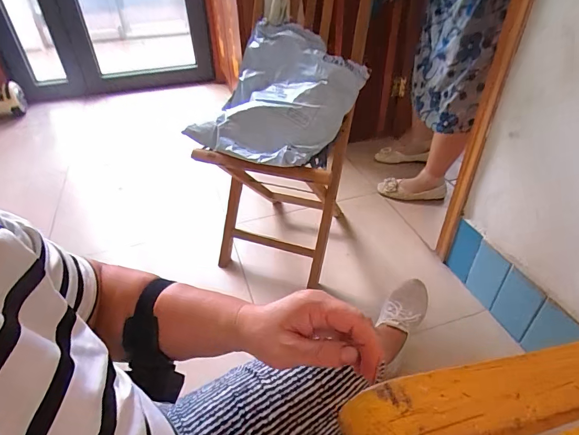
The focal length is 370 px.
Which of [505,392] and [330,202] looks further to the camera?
[330,202]

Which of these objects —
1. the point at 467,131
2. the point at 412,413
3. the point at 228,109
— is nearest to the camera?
the point at 412,413

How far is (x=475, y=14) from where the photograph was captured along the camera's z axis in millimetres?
975

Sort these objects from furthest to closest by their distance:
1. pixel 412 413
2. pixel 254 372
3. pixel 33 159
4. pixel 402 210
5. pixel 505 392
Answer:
1. pixel 33 159
2. pixel 402 210
3. pixel 254 372
4. pixel 505 392
5. pixel 412 413

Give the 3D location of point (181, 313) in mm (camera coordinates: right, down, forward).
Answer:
(-105, 94, 363)

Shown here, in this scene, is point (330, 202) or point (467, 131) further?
point (467, 131)

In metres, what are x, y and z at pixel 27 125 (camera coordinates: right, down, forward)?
(-1.365, -0.479, 1.930)

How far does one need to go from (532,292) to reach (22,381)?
3.075 ft

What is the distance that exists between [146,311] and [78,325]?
0.091m

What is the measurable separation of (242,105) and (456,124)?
2.187 ft

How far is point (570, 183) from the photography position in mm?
734

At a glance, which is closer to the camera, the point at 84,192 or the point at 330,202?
the point at 330,202

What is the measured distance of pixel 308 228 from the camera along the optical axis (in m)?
1.261

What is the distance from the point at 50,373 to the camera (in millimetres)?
231

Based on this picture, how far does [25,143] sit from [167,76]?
829 mm

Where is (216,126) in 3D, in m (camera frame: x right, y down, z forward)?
(-0.177, -0.220, 0.903)

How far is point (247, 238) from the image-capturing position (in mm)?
1084

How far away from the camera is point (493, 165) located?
35.22 inches

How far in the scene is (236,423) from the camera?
43.4 cm

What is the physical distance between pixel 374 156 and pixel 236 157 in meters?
0.824

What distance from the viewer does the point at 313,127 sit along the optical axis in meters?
0.862

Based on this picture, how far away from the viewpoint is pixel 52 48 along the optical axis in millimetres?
2354

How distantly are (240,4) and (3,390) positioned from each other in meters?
1.480
